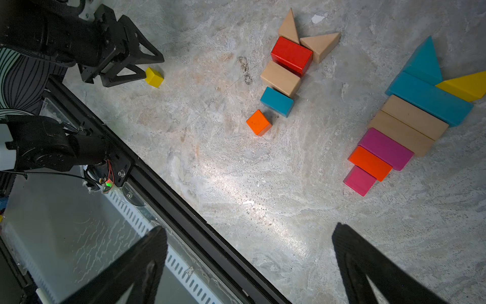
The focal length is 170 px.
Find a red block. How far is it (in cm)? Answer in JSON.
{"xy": [291, 55], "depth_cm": 27.6}
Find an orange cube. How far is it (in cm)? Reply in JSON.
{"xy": [258, 122], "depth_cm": 29.2}
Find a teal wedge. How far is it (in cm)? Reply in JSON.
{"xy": [424, 62], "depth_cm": 22.4}
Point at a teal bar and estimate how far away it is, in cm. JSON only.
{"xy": [428, 99], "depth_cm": 23.0}
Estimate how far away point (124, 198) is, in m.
0.397
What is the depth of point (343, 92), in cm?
27.6
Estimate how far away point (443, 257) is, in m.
0.230
